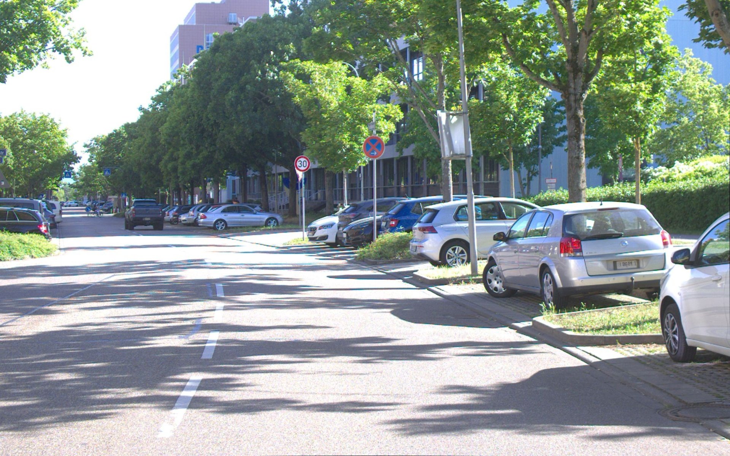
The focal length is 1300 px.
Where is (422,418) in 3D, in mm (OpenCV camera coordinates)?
(440, 1423, 9549)

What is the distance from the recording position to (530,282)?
1969cm

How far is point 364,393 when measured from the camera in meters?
10.7

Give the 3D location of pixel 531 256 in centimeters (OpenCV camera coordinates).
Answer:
(249, 49, 1918)

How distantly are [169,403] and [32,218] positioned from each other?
3421 centimetres

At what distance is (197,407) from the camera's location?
388 inches

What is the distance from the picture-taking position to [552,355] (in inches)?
531

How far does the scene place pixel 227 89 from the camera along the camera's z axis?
2655 inches

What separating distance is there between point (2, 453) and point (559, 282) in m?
11.0

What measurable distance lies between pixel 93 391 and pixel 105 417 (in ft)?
4.44

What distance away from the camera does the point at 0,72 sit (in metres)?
39.6

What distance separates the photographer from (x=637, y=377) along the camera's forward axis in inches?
460

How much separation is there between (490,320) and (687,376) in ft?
20.8

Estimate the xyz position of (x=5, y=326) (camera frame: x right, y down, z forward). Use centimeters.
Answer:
(-459, 132, 1675)

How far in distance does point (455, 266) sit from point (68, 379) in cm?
1539

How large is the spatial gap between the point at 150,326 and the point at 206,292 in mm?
5540

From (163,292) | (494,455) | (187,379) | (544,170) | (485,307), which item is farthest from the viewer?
(544,170)

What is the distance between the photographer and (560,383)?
1147cm

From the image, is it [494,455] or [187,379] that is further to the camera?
[187,379]

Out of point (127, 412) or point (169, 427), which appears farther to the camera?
point (127, 412)

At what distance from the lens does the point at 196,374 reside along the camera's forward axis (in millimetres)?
11788

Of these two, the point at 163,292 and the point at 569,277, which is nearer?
the point at 569,277

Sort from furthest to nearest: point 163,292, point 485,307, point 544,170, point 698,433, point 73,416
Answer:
point 544,170 → point 163,292 → point 485,307 → point 73,416 → point 698,433
